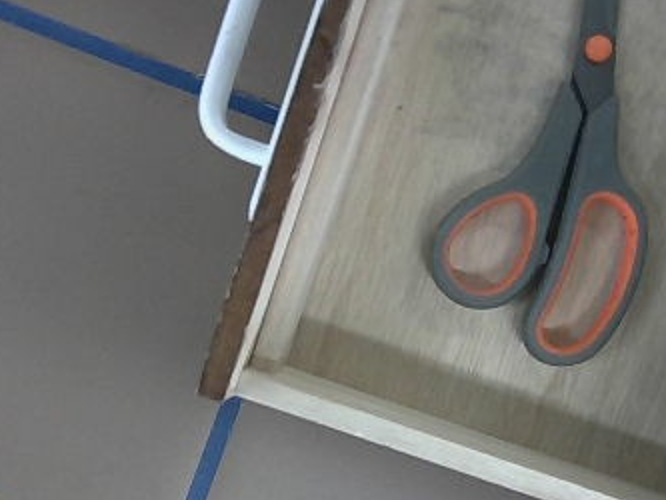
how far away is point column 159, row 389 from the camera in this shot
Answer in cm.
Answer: 46.8
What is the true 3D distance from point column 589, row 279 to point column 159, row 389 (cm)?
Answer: 22.7
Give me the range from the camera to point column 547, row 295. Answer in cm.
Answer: 34.2
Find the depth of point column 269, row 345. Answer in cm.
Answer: 33.6
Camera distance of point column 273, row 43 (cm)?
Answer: 47.4
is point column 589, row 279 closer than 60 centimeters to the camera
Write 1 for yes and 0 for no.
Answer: 1
